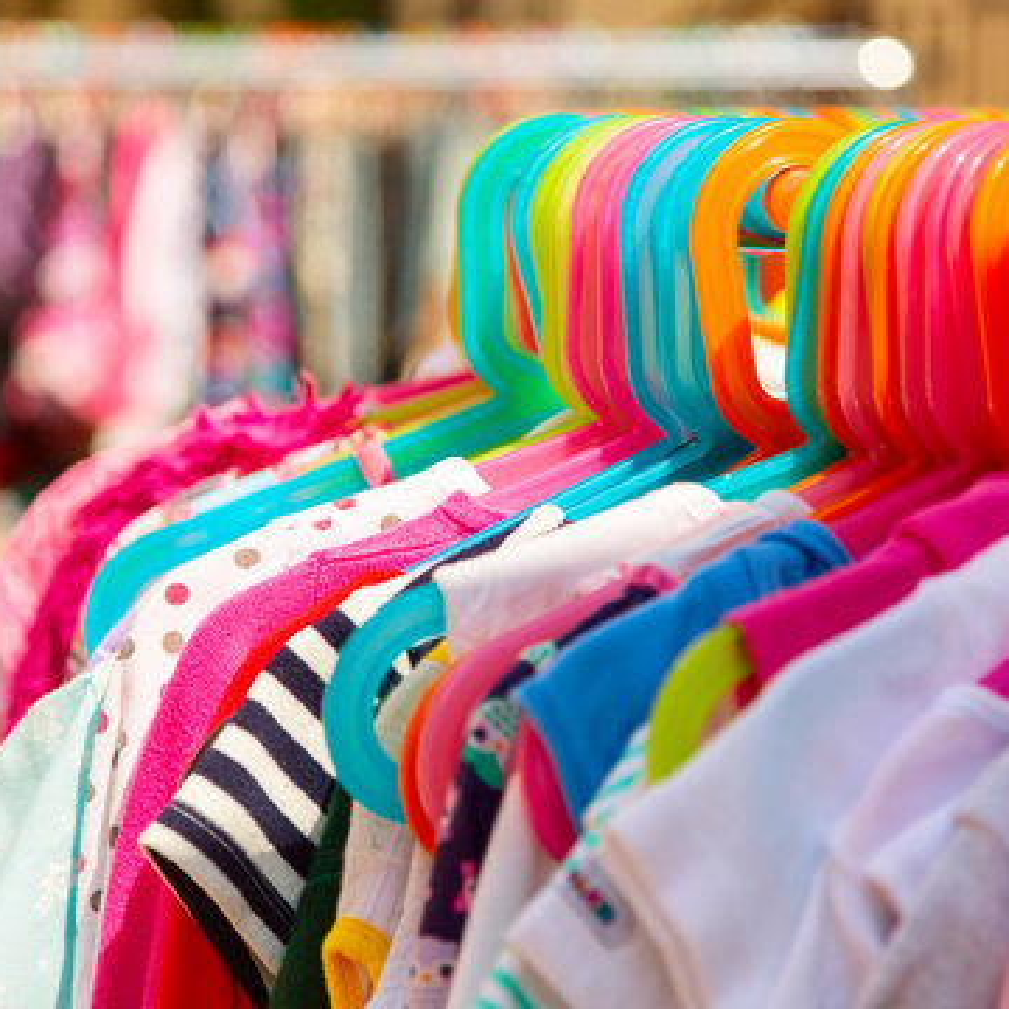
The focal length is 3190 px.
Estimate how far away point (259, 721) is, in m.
0.851
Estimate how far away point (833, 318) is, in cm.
90.1
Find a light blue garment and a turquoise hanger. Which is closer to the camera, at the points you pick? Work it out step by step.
Light blue garment: pixel (648, 651), depth ~ 75.8 cm
Turquoise hanger: pixel (643, 472), depth ~ 94.8 cm
Depths: 75.8 < 94.8
Closer: light blue garment
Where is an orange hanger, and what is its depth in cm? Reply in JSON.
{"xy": [1004, 301], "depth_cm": 86.1}
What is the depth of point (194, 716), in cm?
89.8
